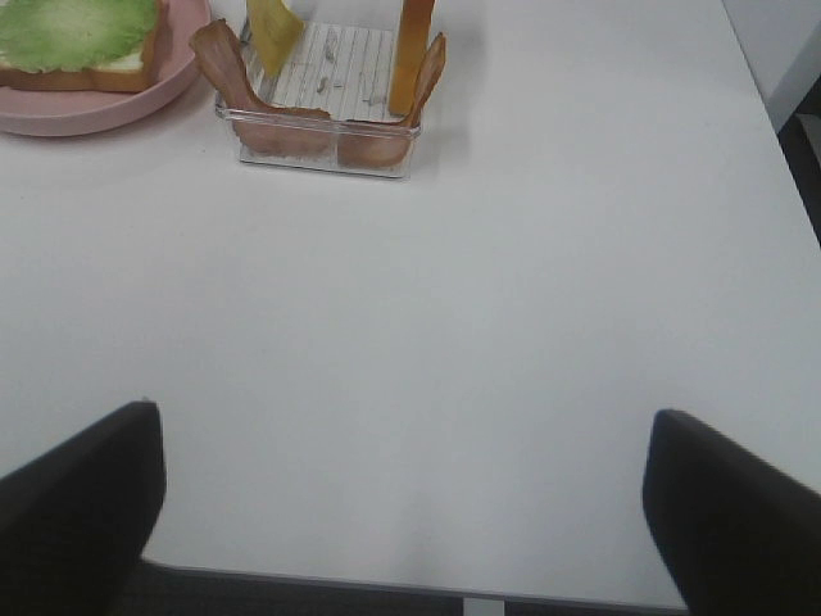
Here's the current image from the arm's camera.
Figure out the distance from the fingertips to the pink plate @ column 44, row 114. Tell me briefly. It measures 15.8 inches.
